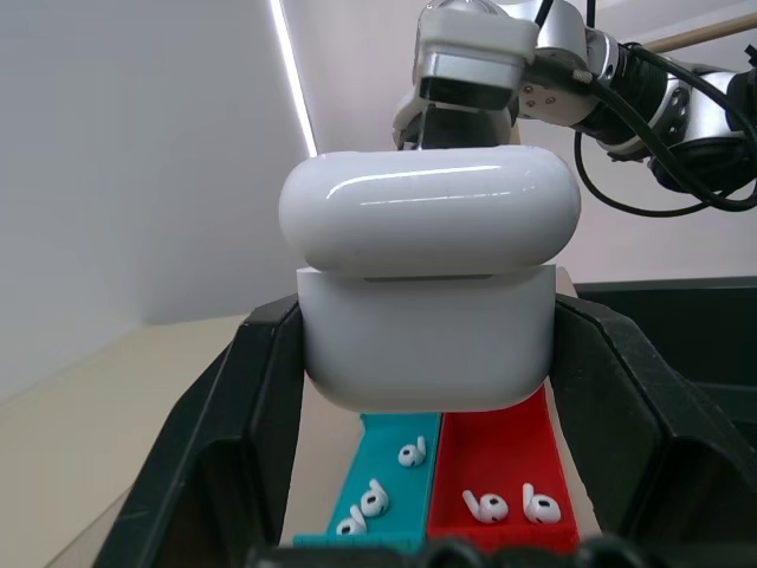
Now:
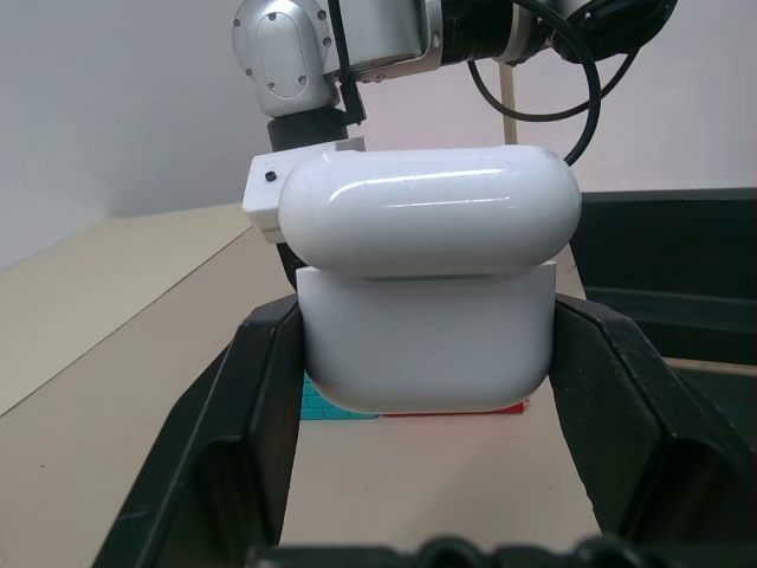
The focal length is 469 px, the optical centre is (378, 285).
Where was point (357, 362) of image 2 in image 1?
moved
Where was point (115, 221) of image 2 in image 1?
[149, 347]
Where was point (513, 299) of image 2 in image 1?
moved
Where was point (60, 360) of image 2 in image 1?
[98, 519]
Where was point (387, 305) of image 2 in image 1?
moved
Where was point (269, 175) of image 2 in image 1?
hidden
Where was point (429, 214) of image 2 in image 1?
moved
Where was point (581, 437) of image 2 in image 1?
on the gripper
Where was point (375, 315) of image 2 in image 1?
moved
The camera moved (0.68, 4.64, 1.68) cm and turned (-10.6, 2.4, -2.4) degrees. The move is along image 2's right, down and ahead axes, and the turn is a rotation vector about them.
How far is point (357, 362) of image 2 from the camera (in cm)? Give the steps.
In image 1: it moved, so can't triangulate
Estimated depth ≈ 8.8 cm
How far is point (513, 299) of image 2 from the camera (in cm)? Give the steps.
In image 1: it moved, so can't triangulate
Estimated depth ≈ 8.3 cm
